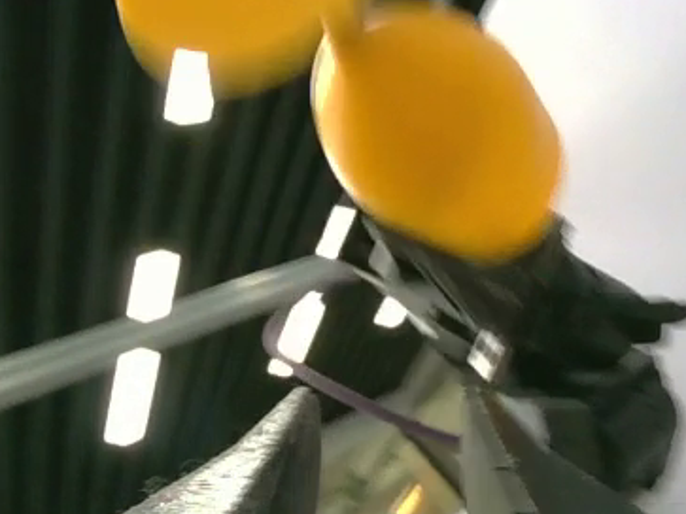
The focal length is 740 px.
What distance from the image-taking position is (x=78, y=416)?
315.0 centimetres

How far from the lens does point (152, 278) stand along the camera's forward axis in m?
2.74

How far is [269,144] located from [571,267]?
235.7 cm

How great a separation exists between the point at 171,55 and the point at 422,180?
10.6 cm

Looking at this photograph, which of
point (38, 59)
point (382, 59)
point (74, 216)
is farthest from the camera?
point (74, 216)

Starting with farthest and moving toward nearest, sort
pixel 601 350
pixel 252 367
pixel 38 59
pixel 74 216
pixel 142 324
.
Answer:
1. pixel 252 367
2. pixel 74 216
3. pixel 38 59
4. pixel 142 324
5. pixel 601 350

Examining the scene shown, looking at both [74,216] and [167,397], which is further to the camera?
[167,397]

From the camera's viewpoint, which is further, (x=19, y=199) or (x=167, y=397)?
(x=167, y=397)

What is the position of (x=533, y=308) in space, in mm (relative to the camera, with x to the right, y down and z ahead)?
(86, 24, 328)

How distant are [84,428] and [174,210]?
1204mm

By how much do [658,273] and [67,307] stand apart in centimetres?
225.6

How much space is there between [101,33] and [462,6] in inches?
56.03

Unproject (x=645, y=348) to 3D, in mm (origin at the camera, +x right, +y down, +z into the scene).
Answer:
(176, 53, 414)

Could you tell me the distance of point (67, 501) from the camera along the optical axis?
3.50 metres

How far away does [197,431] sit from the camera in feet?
12.38

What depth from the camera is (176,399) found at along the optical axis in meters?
3.50

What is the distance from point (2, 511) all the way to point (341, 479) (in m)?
1.84

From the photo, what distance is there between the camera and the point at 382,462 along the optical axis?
165.08 inches

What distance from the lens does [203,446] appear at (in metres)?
3.90

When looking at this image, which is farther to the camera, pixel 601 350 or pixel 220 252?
pixel 220 252

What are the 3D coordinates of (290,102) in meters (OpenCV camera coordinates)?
(-0.174, -0.522, 2.590)

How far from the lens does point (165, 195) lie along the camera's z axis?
8.297 ft

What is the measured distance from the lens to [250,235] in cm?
294.1
